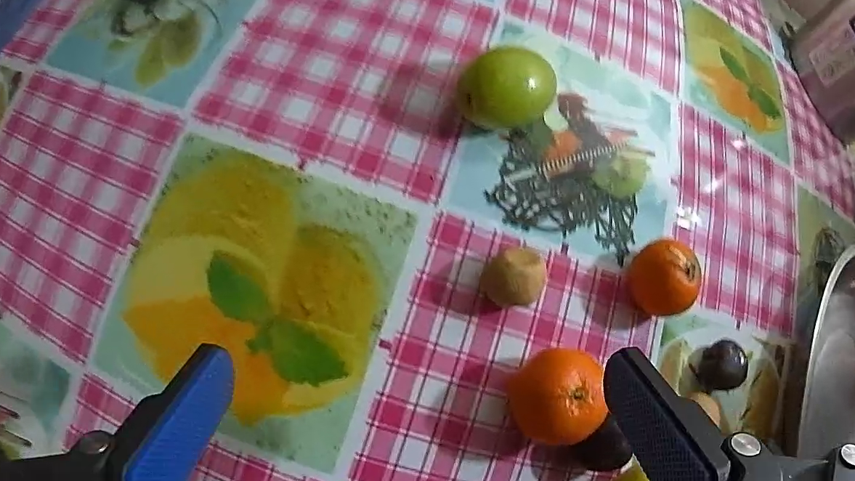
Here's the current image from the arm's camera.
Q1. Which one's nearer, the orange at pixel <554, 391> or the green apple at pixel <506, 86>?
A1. The orange

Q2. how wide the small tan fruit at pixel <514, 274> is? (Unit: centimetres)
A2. Approximately 2.6 centimetres

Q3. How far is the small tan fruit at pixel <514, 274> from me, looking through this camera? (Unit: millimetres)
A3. Approximately 169 millimetres

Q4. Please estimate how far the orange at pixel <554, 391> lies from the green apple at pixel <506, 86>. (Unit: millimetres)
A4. Approximately 123 millimetres

